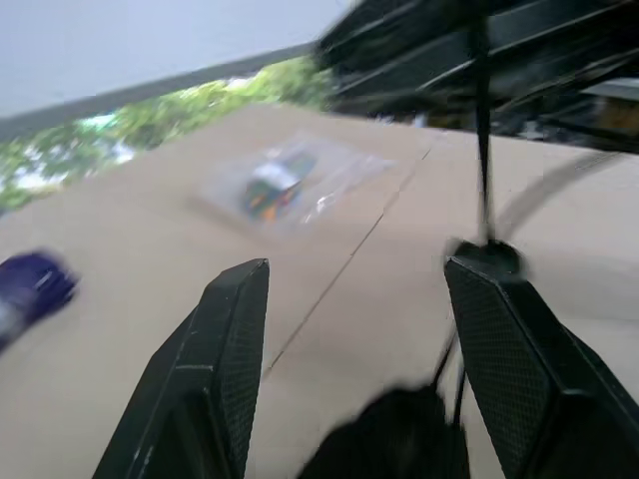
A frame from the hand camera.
Question: Estimate depth: the surface at 529,312. (in millimetres)
Answer: The camera is 69 mm from the surface at 529,312.

Question: Guess how far the surface at 489,402 is from the lens. (in millimetres)
Answer: Close to 78 mm.

Question: How far is the surface at 358,275 from where the picture was taken (millimetres)?
Answer: Its depth is about 330 mm.

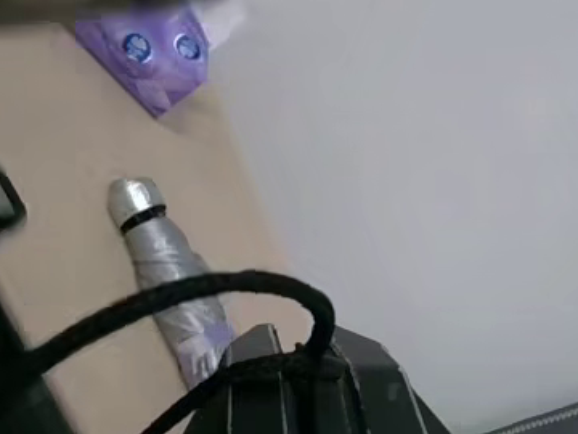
Question: Estimate depth: the surface at 143,127. (in millimetres)
Answer: The camera is 495 mm from the surface at 143,127.

Question: Guess how far the surface at 530,269 is from the lens. (in millimetres)
Answer: Close to 677 mm.

Question: How far is the surface at 106,37 from where the picture was taken (millimetres)?
Answer: Its depth is about 466 mm.

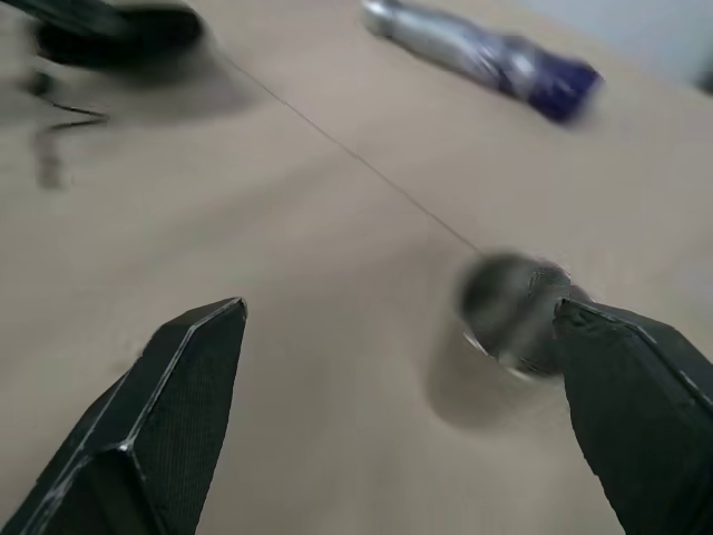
Question: Estimate depth: the surface at 361,44. (in millimetres)
Answer: The camera is 460 mm from the surface at 361,44.

Question: Guess how far the surface at 664,499 is from the lens. (in millimetres)
Answer: Close to 64 mm.

Question: How far is the surface at 568,304 from where the picture was taken (millimetres)?
Answer: Its depth is about 95 mm.

